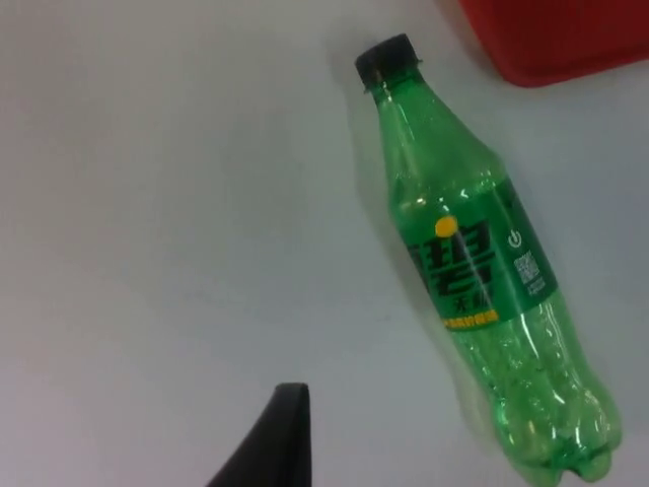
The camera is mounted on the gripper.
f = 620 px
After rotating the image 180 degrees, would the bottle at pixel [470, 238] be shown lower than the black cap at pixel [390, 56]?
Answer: No
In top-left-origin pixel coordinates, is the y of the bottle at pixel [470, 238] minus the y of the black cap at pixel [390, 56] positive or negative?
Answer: Positive
